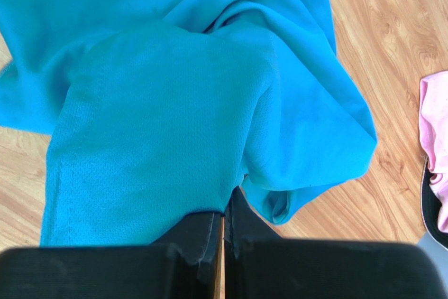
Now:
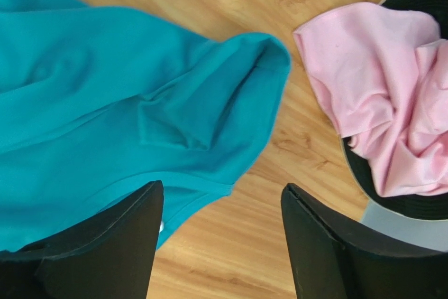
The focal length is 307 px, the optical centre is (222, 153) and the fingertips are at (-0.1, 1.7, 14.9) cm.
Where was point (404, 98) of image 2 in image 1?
out of view
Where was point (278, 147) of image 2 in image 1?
[381, 166]
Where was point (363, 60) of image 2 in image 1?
out of view
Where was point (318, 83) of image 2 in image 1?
[426, 124]
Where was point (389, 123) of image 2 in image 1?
out of view
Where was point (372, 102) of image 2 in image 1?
out of view
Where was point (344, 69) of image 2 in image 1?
[447, 119]
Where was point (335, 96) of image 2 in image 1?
[437, 137]
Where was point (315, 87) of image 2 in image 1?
[420, 126]
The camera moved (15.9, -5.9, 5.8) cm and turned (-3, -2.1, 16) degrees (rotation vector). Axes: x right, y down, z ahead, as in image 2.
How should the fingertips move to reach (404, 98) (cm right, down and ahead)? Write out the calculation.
In image 1: out of view, so can't triangulate
Depth by eye ≈ 32.1 cm
Right of the camera ≈ 19.3 cm
Down from the camera ≈ -5.8 cm
Offset = (right, down, depth) − fingertips = (19.3, -5.8, 32.1) − (-0.1, 1.7, 14.9) = (19.4, -7.5, 17.2) cm
Between the fingers? no
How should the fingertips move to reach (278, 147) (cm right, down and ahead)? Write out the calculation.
In image 1: (381, 166)
Lens distortion: small
With the camera's turn undone = (381, 166) rotated by (3, 2.1, -16) degrees = (391, 103)
Parallax in x = 391 − 278 = 113 px
Pixels from centre = 391 − 222 = 169 px
Depth = (focal length × move right − pixels from centre × move ahead) ÷ parallax = (307 × 15.9 − 169 × 5.8) ÷ 113 = (4881.3 − 980.2) ÷ 113 = 3901.1 ÷ 113 = 34.5 cm
Right of the camera = (x − centre x) × depth ÷ focal length = (278 − 222) × 34.5 ÷ 307 = 6.3 cm
Down from the camera = (y − centre y) × depth ÷ focal length = (147 − 153) × 34.5 ÷ 307 = -0.7 cm
Offset = (right, down, depth) − fingertips = (6.3, -0.7, 34.5) − (-0.1, 1.7, 14.9) = (6.4, -2.4, 19.6) cm
Between the fingers? no
